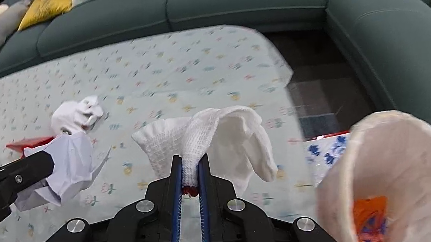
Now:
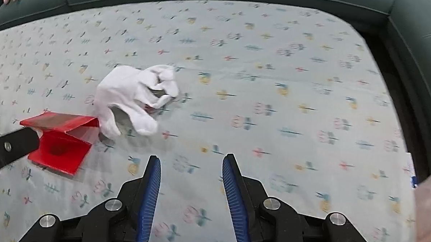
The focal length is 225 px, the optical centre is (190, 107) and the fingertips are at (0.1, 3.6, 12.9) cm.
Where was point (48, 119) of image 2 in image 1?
[25, 142]
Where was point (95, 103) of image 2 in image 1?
[51, 128]
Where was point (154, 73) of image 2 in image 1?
[85, 102]
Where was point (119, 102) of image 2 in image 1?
[65, 125]
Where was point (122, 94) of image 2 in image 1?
[66, 119]
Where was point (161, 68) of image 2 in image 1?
[90, 98]
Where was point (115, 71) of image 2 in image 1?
[62, 105]
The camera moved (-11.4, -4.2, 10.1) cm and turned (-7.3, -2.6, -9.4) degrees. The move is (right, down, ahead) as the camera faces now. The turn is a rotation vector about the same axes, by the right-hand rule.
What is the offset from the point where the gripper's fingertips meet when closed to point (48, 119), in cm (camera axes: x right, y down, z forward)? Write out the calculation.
Match in image 1: (25, 142)
Lens distortion: large, but it mostly cancels out here
Corrected for the turn = (25, 142) rotated by (7.3, 2.6, 9.4) degrees = (40, 87)
Disparity in y = 87 − 119 = -32 px
Pixels from centre = 87 − 107 = -20 px
Depth = (focal length × move down − pixels from centre × move ahead) ÷ disparity = (225 × (-4.2) − (-20) × 10.1) ÷ (-32) = (-945 − (-202)) ÷ (-32) = -743 ÷ (-32) = 23.2 cm
Right of the camera ≈ -17.2 cm
Down from the camera ≈ 1.4 cm
Offset = (right, down, depth) − fingertips = (-17.2, 1.4, 23.2) − (0.1, 3.6, 12.9) = (-17.3, -2.2, 10.3) cm
Is that point where the fingertips would close? no
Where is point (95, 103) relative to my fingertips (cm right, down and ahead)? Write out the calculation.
Match in image 1: (51, 128)
Lens distortion: too large to triangulate
Estimated depth ≈ 24.7 cm
Right of the camera ≈ -11.2 cm
Down from the camera ≈ -0.5 cm
Offset = (right, down, depth) − fingertips = (-11.2, -0.5, 24.7) − (0.1, 3.6, 12.9) = (-11.3, -4.1, 11.8) cm
Is that point where the fingertips would close? no
